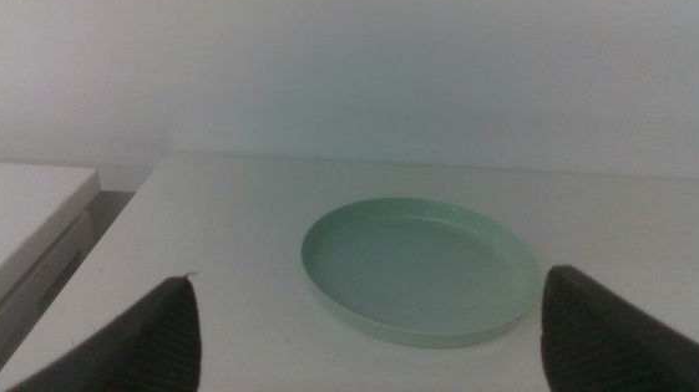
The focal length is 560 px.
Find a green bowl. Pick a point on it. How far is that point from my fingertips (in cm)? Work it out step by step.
Where the fingertips would meet: at (370, 314), depth ~ 11.9 cm
Green bowl: at (421, 270), depth ~ 46.6 cm
Forward = object depth - fingertip depth = 46.6 - 11.9 = 34.7 cm
Right of the fingertips ~ 5.4 cm
Down from the fingertips ~ 5.4 cm
Distance = sqrt(forward**2 + right**2 + down**2) = sqrt(34.7**2 + 5.4**2 + 5.4**2) = 35.5 cm
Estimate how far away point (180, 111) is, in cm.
63.7
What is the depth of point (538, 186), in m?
0.627
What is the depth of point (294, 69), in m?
0.614
